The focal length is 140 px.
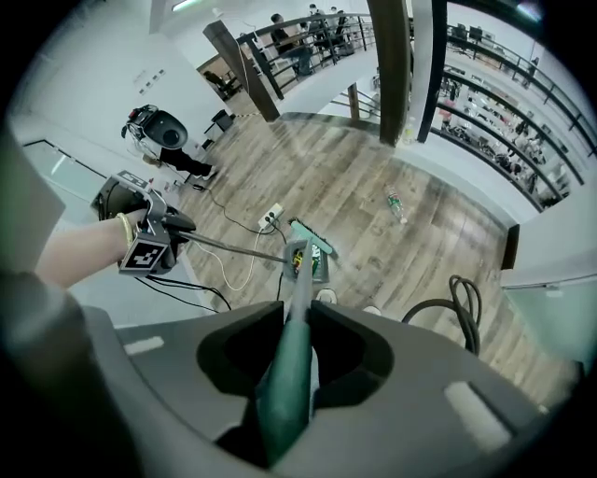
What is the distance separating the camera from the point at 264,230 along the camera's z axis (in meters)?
1.049

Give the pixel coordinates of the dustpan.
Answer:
(300, 260)

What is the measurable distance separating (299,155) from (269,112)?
954 mm

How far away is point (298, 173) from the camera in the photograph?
3.611ft

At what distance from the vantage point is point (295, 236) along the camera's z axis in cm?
94.0

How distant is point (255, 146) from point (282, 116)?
1.879ft

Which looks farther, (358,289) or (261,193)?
(261,193)

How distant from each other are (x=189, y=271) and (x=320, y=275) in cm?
132.9

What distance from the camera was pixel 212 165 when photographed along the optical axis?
5.282 ft

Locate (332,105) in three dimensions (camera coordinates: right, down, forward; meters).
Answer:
(0.622, -2.410, 2.078)

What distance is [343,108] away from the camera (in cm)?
232.5

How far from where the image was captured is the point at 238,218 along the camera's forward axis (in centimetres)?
119.1

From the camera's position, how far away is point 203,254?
1.249 meters

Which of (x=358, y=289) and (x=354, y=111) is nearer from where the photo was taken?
(x=358, y=289)

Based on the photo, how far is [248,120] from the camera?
185.0cm

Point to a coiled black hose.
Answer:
(451, 304)

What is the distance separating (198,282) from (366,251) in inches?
57.99

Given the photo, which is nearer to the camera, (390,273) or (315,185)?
(390,273)

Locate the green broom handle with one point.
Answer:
(287,372)

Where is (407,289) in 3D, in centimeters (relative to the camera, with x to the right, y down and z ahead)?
(57.1, 29.5, 61.4)
